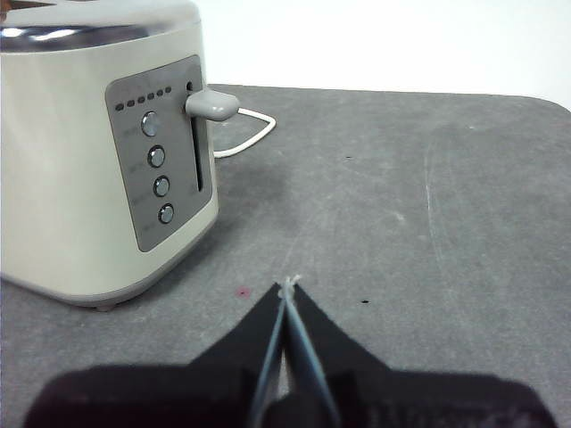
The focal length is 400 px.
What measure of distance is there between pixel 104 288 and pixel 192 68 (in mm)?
152

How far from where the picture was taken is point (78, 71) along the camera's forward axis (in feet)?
0.63

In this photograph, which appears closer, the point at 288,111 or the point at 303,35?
the point at 288,111

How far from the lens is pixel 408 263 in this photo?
1.096 feet

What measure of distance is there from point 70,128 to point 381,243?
253 millimetres

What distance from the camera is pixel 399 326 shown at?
27.8cm

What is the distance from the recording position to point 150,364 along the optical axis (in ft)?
0.81

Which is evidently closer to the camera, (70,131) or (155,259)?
(70,131)

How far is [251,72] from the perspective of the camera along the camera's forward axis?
74.9 centimetres

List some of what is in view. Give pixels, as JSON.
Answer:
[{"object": "white cable", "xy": [258, 137]}]

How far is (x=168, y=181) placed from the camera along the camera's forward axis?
0.26 metres

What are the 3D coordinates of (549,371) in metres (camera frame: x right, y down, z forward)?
(0.160, 0.099, 0.252)

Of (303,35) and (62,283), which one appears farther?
(303,35)

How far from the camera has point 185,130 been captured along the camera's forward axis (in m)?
0.27

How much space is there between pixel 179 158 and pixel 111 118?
0.06m

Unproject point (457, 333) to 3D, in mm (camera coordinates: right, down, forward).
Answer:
(112, 82, 274)

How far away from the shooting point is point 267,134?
559 millimetres

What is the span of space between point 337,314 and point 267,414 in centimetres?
19.7
